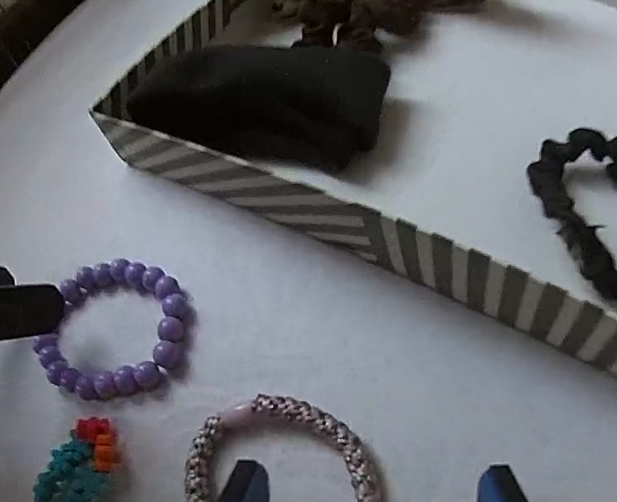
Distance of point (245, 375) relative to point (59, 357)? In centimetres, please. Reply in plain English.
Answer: Straight-line distance, point (59, 357) to point (245, 375): 8.3cm.
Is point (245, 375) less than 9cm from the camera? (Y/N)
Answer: N.
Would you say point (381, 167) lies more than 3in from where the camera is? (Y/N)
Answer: Y.
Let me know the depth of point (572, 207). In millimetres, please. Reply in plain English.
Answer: Relative to the camera, point (572, 207) sits at a depth of 153mm.
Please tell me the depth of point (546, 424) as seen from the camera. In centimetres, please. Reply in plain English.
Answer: Point (546, 424) sits 13.1cm from the camera.
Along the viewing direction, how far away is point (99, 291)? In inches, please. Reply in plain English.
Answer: The range from the camera to point (99, 291) is 7.8in.
